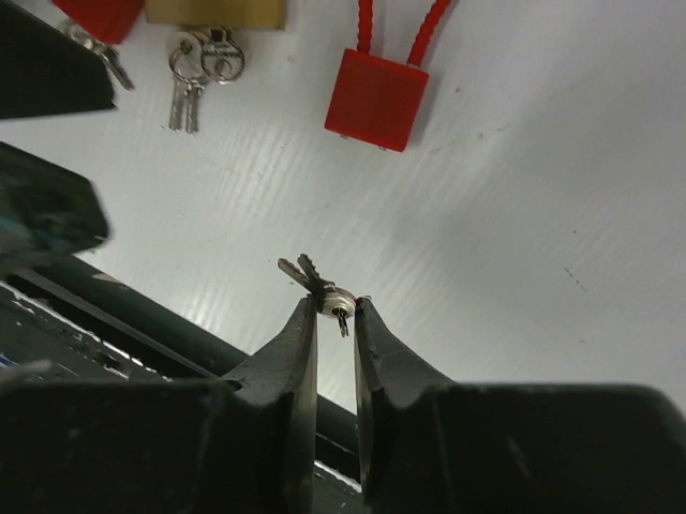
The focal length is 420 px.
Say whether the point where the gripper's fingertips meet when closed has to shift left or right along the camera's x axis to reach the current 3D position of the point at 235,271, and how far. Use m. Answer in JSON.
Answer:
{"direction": "left", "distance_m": 0.055}

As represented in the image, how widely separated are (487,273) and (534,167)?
51mm

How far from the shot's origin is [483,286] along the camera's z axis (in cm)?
19.6

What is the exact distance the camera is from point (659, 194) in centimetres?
16.6

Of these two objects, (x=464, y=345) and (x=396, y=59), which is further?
(x=464, y=345)

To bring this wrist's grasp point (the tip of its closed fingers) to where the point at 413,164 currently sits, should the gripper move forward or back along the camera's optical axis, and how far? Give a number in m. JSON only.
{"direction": "forward", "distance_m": 0.032}

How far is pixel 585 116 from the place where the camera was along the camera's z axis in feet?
0.530

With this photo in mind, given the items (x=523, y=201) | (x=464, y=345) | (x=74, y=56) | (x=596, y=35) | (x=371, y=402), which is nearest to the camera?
(x=371, y=402)

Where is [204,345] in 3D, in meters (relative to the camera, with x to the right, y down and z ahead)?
(-0.082, 0.052, 0.247)

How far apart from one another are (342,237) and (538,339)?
107mm

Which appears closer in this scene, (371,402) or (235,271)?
(371,402)

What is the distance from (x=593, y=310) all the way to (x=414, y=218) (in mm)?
92

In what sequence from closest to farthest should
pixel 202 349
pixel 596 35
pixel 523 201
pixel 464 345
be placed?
pixel 596 35 → pixel 523 201 → pixel 464 345 → pixel 202 349

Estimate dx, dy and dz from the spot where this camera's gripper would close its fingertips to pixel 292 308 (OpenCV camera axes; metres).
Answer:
(-0.025, 0.010, 0.072)

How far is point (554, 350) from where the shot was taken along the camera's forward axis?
0.201 metres

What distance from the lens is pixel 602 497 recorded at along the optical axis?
0.097ft

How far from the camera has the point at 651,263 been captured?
17.7 centimetres

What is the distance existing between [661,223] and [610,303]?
1.58 inches

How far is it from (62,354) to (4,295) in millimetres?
50

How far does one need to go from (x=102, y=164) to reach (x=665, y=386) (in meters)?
0.297

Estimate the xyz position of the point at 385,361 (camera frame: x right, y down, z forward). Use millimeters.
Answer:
(9, 22, 89)

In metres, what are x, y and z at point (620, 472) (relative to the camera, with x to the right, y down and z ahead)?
(0.020, 0.016, 0.030)

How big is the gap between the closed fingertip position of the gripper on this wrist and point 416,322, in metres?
0.074

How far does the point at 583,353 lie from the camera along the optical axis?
19.9 centimetres

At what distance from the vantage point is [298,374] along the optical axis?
0.082m

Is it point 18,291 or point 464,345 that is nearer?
point 464,345

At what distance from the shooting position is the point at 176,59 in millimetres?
178
